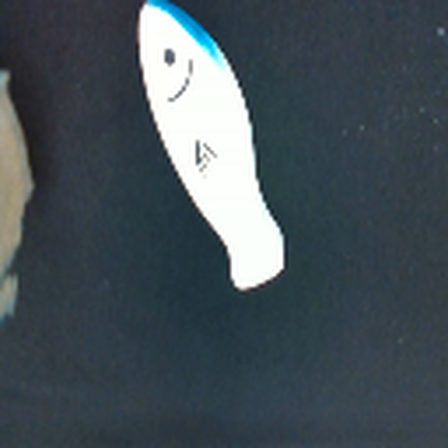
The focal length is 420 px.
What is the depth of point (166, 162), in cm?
19.5
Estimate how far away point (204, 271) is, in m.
0.22
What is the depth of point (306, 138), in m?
0.19
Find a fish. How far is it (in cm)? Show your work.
Location: (211, 141)
Edges: (169, 156), (250, 124)
Size in pixels = √((250 − 169)² + (156 − 124)²) = 87 px
Real size ≈ 3.5 cm
Depth = focal length × real size / size in pixels = 420 × 3.5 / 87 = 16.9 cm
